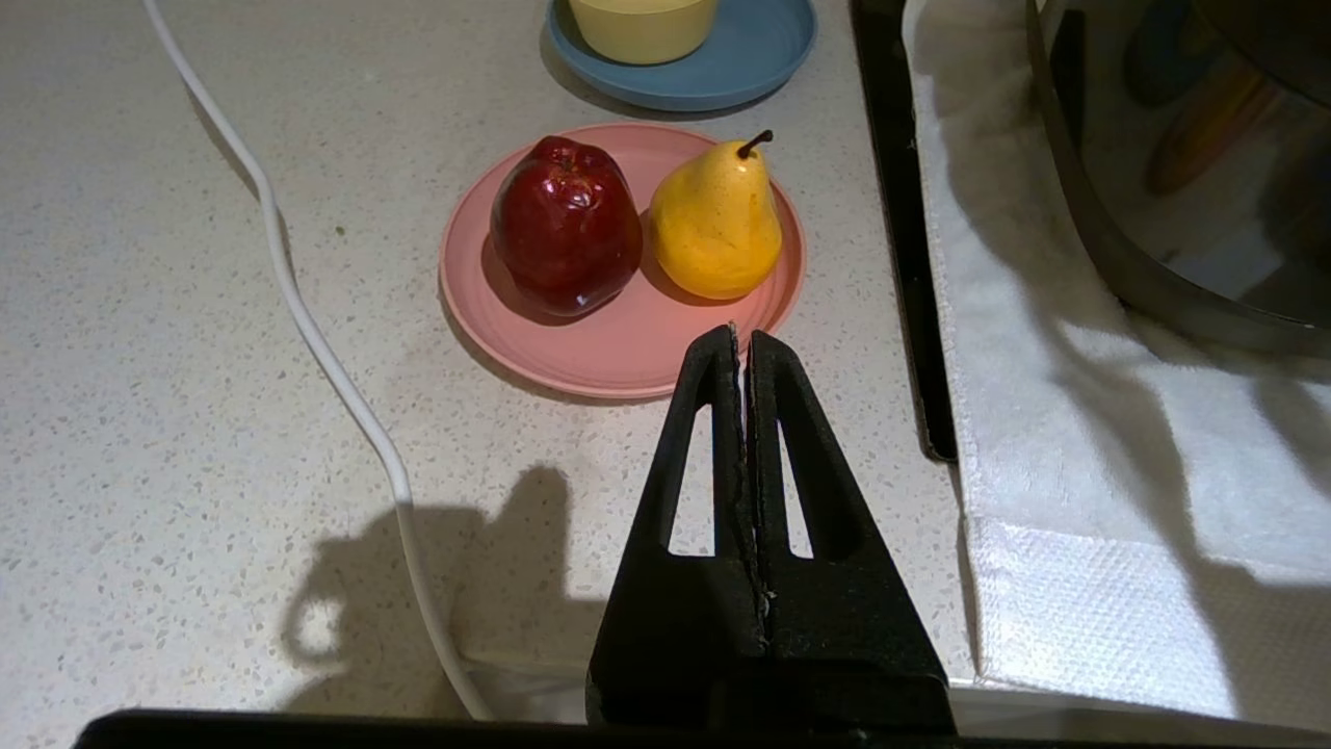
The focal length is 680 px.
Horizontal position check: is the yellow pear right or left of the white cloth located at (1144, 440) in the image?
Answer: Left.
Compared with the white cloth located at (1144, 440), is the red apple on the right or the left in the picture?
Answer: Left.
in the frame, does the pink plate located at (607, 355) sit left or right of the white cloth located at (1144, 440)?
Answer: Left.
